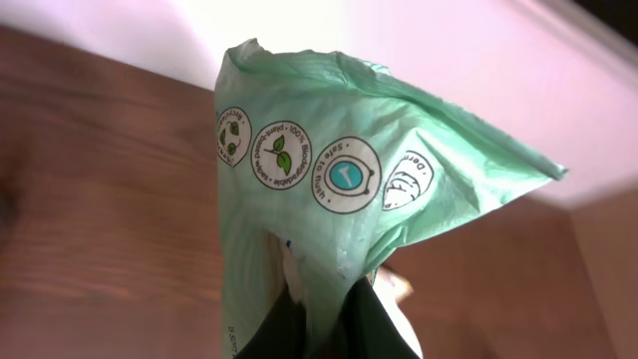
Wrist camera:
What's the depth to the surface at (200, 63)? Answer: 51.2 centimetres
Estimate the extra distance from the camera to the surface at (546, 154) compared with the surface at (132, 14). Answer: 28.8 centimetres
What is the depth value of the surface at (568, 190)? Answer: 88.8 centimetres
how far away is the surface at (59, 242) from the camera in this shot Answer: 38.9 centimetres
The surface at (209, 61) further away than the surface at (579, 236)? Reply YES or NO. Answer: NO
